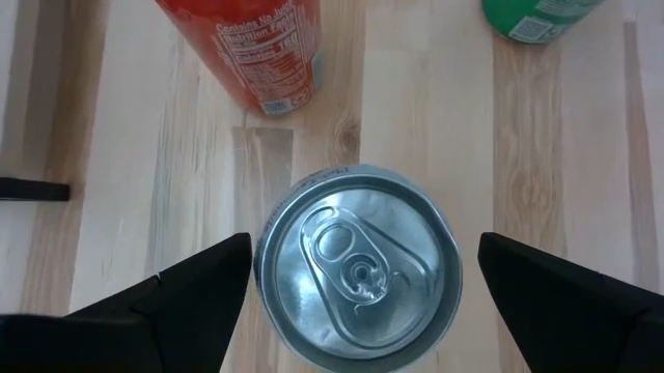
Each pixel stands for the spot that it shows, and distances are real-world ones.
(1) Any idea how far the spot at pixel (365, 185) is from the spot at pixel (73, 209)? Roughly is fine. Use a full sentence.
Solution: A straight line from the spot at pixel (365, 185) to the spot at pixel (73, 209) would be 20 cm long.
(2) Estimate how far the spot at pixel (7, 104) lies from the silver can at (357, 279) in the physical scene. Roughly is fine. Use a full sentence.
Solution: The direct distance between the silver can at (357, 279) and the spot at pixel (7, 104) works out to 20 cm.
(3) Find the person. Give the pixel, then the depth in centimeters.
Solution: The camera can't see the person from here.
